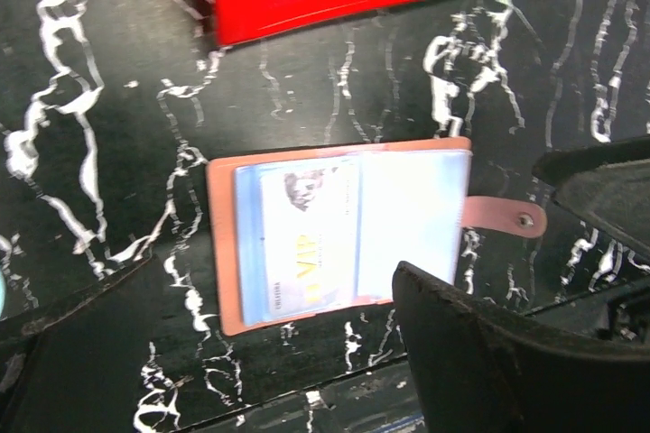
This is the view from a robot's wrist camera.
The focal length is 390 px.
Input: the pale card at 307,239 less than 40 mm from the end effector fingertips
True or false?
Output: false
